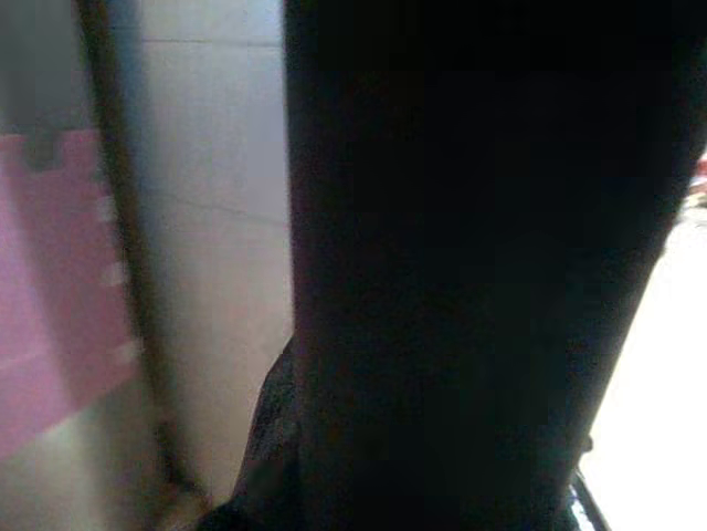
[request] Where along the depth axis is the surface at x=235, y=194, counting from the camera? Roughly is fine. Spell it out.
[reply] Six hundred seventy-four millimetres
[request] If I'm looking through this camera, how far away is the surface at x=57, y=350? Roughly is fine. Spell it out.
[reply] Six hundred twenty-three millimetres
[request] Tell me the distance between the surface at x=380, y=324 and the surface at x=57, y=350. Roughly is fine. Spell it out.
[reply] Seven hundred eight millimetres
